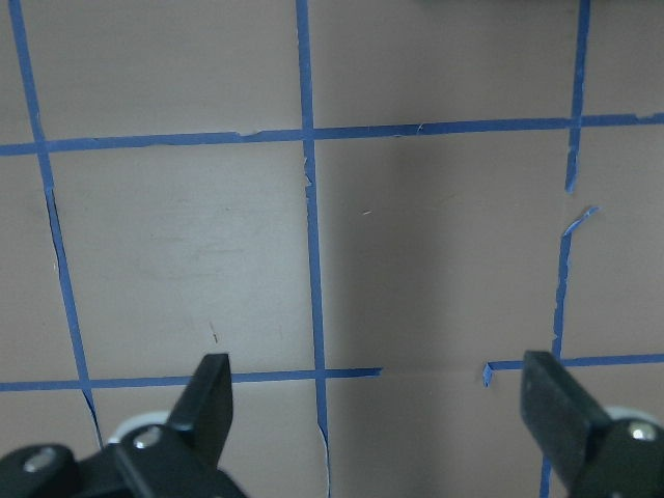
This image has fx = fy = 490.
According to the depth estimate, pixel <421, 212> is 45.0 centimetres from the camera.
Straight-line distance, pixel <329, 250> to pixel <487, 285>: 15.6 centimetres.
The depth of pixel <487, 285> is 46.9 centimetres.
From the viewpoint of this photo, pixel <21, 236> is 44.9 centimetres away.
